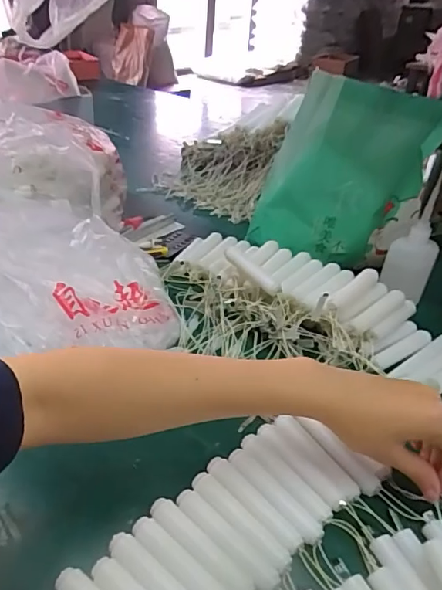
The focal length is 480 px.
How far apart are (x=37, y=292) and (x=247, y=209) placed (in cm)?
46.4

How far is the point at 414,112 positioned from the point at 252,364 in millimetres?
350

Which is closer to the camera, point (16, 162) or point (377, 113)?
point (377, 113)

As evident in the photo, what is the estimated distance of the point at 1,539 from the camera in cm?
31.4

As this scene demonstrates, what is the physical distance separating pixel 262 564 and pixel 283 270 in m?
0.361

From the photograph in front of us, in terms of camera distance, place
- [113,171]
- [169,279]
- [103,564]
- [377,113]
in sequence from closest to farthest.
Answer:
[103,564] → [377,113] → [169,279] → [113,171]

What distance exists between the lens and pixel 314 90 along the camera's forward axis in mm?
667

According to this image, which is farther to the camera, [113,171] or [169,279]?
[113,171]

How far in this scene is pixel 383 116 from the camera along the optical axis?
55.8 cm

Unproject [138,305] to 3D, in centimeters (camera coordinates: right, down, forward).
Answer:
(-9.6, 1.6, 52.7)

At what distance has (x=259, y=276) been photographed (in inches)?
22.68

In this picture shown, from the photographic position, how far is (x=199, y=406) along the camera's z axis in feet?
1.095

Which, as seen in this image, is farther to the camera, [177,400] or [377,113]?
[377,113]

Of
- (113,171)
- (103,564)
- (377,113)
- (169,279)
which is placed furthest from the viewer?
(113,171)

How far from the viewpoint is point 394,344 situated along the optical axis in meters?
0.553

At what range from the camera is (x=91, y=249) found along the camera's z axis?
528mm

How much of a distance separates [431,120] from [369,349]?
0.248m

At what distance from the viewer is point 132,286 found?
533mm

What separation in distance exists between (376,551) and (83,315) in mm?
336

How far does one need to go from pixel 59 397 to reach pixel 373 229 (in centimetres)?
46.3

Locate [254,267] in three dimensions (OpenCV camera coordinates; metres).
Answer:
(0.035, -0.028, 0.584)

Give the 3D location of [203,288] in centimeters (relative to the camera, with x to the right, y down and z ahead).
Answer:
(-2.8, -0.3, 62.4)

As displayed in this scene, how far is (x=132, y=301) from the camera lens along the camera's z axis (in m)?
0.527
